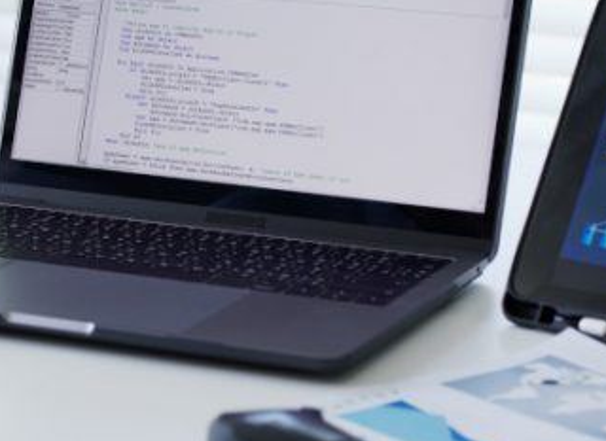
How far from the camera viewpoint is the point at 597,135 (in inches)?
45.2

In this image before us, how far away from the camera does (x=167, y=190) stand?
134 centimetres

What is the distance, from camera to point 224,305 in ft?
3.75

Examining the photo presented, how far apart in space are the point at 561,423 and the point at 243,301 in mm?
265

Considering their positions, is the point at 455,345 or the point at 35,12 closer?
the point at 455,345

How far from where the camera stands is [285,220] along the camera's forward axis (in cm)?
129

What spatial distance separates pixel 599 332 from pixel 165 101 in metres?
0.40

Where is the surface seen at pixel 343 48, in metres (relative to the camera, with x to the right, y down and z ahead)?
(0.03, -0.13, 1.29)

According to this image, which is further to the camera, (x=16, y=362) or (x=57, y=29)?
(x=57, y=29)

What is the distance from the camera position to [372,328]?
1.09 meters

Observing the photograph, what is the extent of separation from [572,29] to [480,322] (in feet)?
5.20

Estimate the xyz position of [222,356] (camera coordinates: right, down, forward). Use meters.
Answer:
(-0.05, 0.08, 1.07)

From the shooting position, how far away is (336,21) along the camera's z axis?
4.25 feet

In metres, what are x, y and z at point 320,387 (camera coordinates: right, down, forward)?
(0.01, 0.10, 1.05)

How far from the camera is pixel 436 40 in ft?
4.14

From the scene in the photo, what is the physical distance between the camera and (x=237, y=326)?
3.62 ft

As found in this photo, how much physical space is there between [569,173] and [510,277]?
0.08 metres

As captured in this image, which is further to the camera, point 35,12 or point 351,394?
point 35,12

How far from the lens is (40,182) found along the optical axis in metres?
1.38

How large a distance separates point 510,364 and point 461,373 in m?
0.03

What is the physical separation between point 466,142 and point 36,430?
409 millimetres
